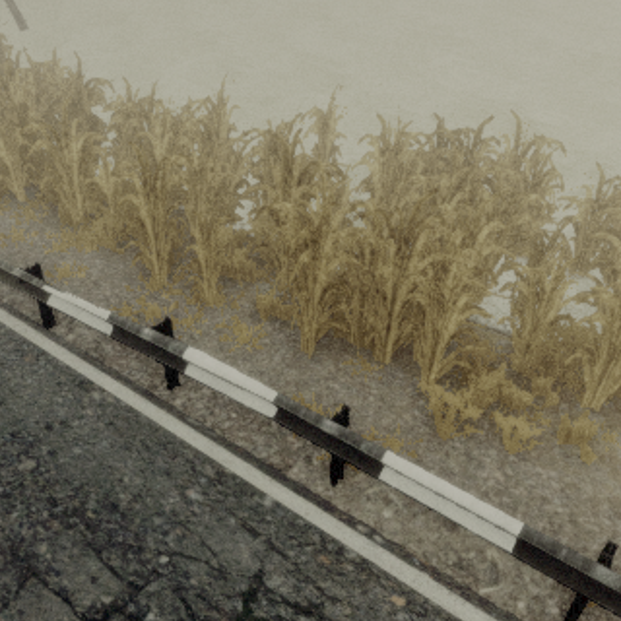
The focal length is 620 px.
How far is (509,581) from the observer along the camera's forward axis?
5015 mm

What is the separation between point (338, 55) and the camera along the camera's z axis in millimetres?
19338

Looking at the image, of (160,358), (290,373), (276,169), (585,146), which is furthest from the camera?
(585,146)

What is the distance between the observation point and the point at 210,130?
10.6 meters

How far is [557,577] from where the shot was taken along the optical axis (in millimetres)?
4270

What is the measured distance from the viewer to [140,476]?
5361mm

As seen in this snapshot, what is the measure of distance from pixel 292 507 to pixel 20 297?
4.69 meters

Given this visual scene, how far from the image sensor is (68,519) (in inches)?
194

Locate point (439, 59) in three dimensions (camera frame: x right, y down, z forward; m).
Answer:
(3.68, -7.44, 19.09)

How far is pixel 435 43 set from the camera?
20504 mm

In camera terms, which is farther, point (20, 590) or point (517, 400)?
point (517, 400)

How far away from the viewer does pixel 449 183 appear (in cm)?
742

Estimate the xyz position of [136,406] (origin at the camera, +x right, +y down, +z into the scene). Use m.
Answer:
(-1.78, 0.97, 6.08)

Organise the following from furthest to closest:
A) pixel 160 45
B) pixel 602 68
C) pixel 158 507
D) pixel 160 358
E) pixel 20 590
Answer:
pixel 160 45
pixel 602 68
pixel 160 358
pixel 158 507
pixel 20 590

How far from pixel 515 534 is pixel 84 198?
756 centimetres

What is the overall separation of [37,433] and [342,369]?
128 inches

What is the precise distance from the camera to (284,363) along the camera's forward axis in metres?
6.95

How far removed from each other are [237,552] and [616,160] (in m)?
11.6

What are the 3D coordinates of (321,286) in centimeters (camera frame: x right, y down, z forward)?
(7, -25, 649)

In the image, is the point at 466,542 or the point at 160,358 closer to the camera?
the point at 466,542

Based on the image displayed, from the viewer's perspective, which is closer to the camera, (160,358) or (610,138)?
(160,358)

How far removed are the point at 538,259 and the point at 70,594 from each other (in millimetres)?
6314

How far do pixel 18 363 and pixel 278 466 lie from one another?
3101 millimetres
